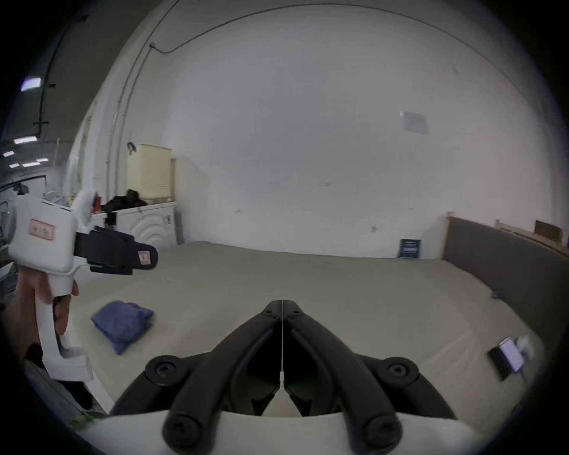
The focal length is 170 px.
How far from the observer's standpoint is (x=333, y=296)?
611 millimetres

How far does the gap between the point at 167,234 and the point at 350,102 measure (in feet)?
5.693

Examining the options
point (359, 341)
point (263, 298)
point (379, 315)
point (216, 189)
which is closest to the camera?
point (359, 341)

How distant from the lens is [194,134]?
1214 millimetres

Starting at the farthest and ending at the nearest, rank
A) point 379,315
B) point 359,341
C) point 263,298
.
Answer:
point 263,298
point 379,315
point 359,341

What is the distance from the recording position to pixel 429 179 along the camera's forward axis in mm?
870

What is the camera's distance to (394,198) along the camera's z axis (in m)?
0.968

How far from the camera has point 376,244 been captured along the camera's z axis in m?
1.052

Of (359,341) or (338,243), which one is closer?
(359,341)

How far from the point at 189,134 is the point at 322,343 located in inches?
67.93

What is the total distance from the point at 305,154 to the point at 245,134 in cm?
48.0

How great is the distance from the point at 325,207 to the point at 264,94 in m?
0.983

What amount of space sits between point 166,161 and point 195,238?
755 millimetres

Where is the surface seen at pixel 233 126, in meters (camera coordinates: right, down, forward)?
(-0.395, -0.793, 1.122)

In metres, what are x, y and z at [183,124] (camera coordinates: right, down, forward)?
(-0.973, -0.996, 1.224)

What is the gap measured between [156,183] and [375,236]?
1.744m

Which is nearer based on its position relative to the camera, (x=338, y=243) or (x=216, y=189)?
(x=338, y=243)

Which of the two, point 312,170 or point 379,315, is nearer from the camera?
point 379,315

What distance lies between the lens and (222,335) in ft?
1.296

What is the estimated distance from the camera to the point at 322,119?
97.5 centimetres

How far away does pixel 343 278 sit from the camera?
2.477 ft

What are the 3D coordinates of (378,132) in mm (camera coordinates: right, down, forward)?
(634, -647, 904)

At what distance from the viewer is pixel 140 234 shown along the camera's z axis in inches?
36.10
